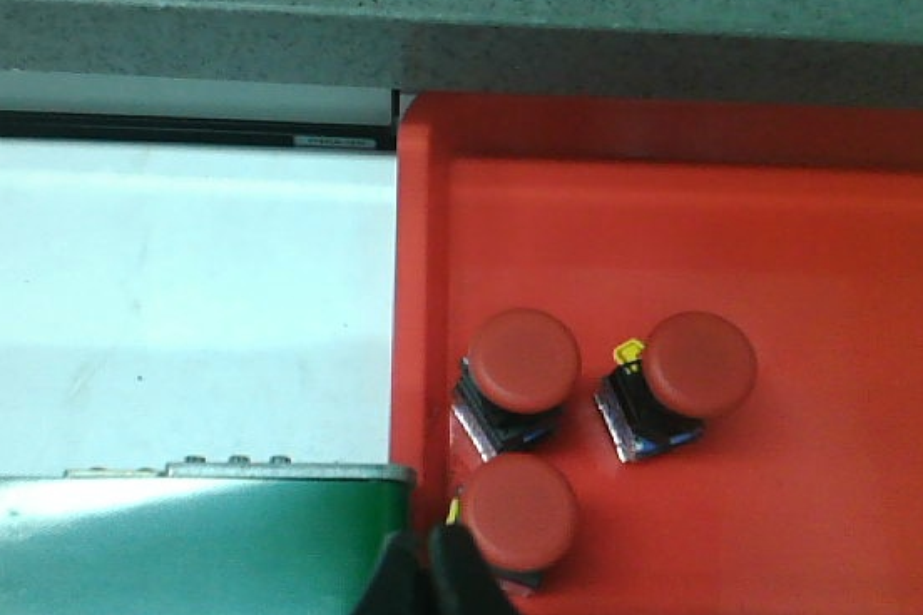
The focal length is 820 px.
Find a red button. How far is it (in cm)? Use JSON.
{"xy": [522, 351], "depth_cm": 27.5}
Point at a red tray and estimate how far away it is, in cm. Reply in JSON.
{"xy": [786, 548], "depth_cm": 32.6}
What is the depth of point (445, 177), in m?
0.377
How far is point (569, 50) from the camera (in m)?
0.314
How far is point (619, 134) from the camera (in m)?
0.372
